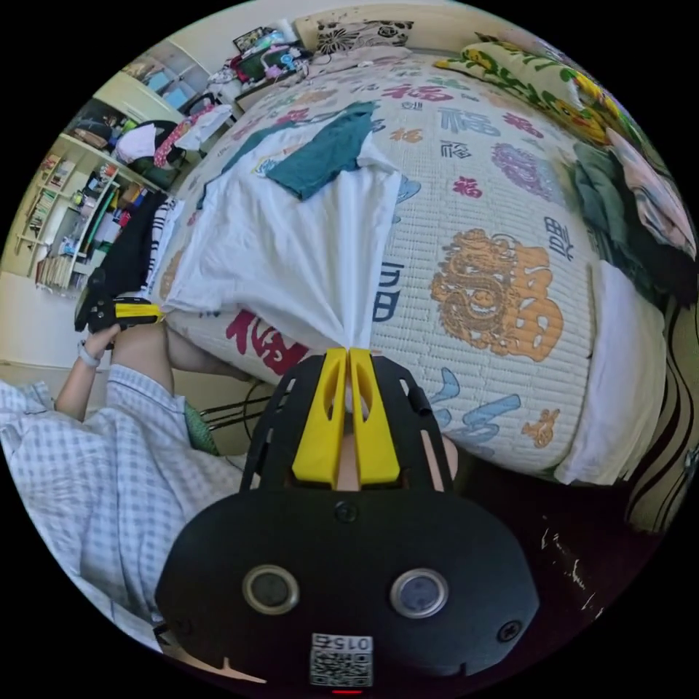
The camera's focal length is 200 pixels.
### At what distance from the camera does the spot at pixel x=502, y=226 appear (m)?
0.214 m.

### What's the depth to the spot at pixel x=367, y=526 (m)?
0.041 m.

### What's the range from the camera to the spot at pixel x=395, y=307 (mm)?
255 mm.

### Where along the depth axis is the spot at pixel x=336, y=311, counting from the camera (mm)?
268 mm.

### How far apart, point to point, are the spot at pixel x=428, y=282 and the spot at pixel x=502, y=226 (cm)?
15.9 cm.

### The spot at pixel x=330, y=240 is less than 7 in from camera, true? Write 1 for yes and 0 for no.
0

